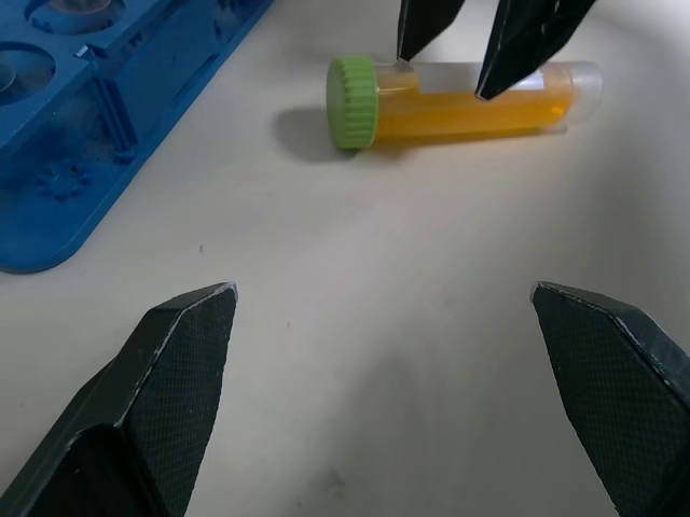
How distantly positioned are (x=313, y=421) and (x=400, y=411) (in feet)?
0.08

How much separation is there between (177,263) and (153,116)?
67 millimetres

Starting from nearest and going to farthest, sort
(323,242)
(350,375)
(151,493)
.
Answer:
(151,493) → (350,375) → (323,242)

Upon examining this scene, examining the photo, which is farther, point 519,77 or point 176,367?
point 519,77

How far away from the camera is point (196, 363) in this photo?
77 millimetres

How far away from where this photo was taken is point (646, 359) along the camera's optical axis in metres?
0.06

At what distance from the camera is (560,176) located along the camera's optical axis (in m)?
0.17

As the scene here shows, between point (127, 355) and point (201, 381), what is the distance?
17 millimetres

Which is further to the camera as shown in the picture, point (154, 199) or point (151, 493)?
point (154, 199)

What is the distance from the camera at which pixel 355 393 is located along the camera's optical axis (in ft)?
0.39

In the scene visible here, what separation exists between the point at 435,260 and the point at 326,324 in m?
0.04

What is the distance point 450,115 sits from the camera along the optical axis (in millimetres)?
174

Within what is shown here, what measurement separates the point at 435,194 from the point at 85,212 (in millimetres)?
122

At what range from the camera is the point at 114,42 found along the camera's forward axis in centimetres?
13.7

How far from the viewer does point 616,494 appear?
69 millimetres

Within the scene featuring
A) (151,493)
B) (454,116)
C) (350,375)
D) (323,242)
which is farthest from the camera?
(454,116)

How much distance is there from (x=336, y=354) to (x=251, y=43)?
6.46 inches

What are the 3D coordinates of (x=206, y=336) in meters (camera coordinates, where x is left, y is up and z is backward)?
(0.027, -0.015, -0.083)

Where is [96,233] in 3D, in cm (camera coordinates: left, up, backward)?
(8.3, 0.9, -14.1)

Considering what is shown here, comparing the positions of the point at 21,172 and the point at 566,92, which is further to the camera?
the point at 566,92

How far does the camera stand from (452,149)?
176 millimetres

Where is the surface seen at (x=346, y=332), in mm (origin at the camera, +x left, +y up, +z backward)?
(-1, -22, -128)

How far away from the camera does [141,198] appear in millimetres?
150
